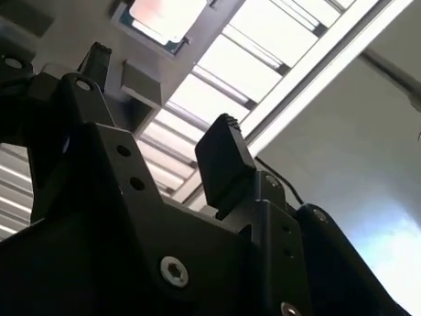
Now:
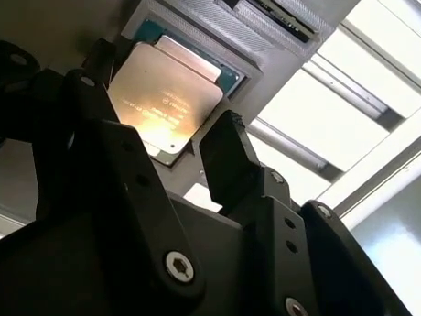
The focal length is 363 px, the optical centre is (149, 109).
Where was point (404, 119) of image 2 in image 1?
[327, 29]
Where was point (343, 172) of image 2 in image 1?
[290, 68]
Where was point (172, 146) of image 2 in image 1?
[175, 36]
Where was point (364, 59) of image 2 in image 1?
out of view
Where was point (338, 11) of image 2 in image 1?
out of view
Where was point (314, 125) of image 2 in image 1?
[268, 32]
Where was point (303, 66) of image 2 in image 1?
out of view
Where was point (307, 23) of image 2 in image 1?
out of view
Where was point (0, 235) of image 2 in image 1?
hidden
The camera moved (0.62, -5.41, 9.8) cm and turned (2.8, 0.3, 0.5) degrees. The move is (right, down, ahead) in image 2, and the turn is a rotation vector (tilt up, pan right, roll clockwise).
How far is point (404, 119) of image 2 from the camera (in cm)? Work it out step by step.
Match in image 1: (327, 29)
Lens distortion: small
With the camera's turn undone = (327, 29) rotated by (-2.8, -0.3, -0.5) degrees = (322, 46)
Disparity in x = 322 - 404 = -82 px
Pixels from centre = 322 - 149 = 173 px
Depth = (focal length * move right - pixels from centre * move ahead) / disparity = (363 * 0.62 - 173 * 9.8) / (-82) = (225.06 - 1695.4) / (-82) = -1470.34 / (-82) = 17.9 cm
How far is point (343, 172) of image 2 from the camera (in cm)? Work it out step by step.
Match in image 1: (290, 68)
Lens distortion: small
With the camera's turn undone = (290, 68) rotated by (-2.8, -0.3, -0.5) degrees = (287, 85)
Disparity in y = 85 - 172 = -87 px
Pixels from centre = 85 - 109 = -24 px
Depth = (focal length * move down - pixels from centre * move ahead) / disparity = (363 * (-5.41) - (-24) * 9.8) / (-87) = (-1963.83 - (-235.2)) / (-87) = -1728.63 / (-87) = 19.9 cm
